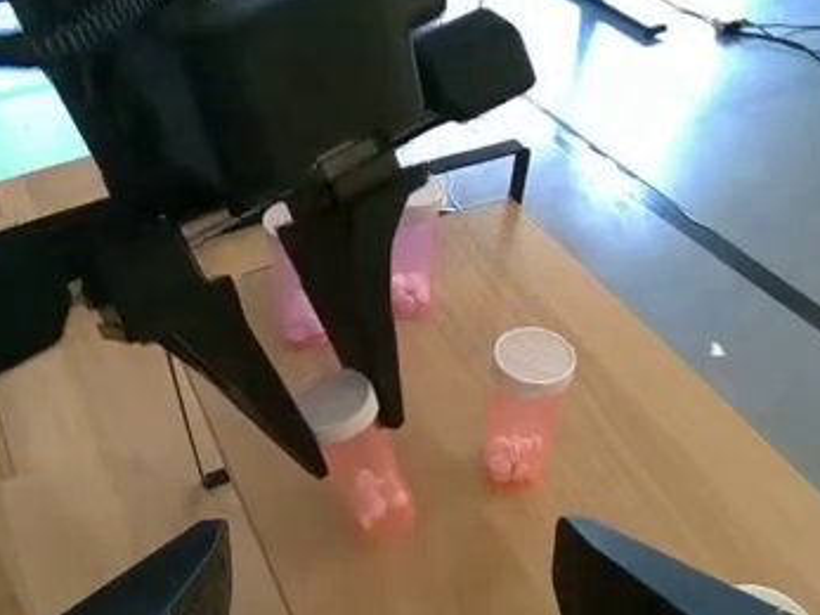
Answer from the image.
The fingertips would draw level with the pink bottle located at column 535, row 353 after a forward move of 0.146 meters.
The pink bottle located at column 535, row 353 is positioned to the gripper's right.
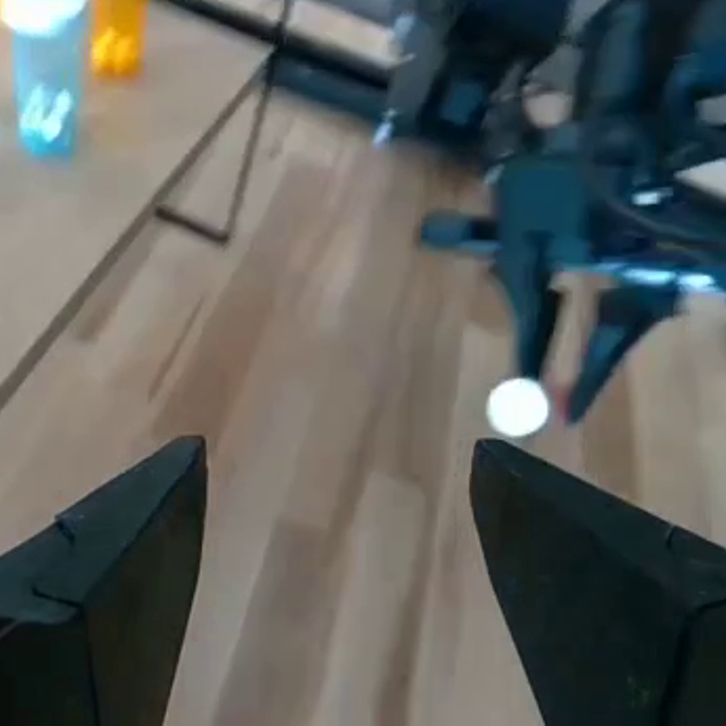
The fingertips would draw level with the orange bottle located at column 125, row 34 after a forward move of 0.251 meters.
The orange bottle located at column 125, row 34 is positioned to the gripper's left.
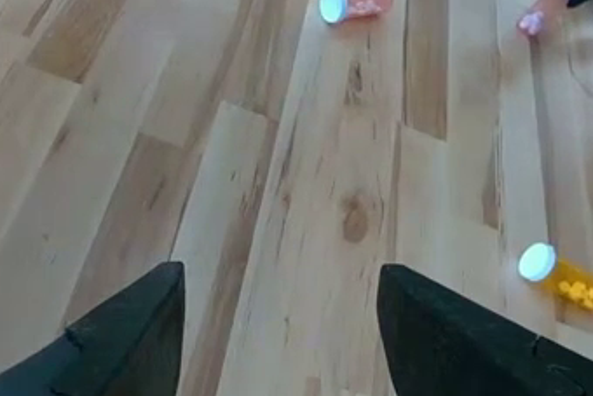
The fingertips would draw level with the pink bottle located at column 347, row 4 after a forward move of 0.381 meters.
The pink bottle located at column 347, row 4 is positioned to the gripper's right.
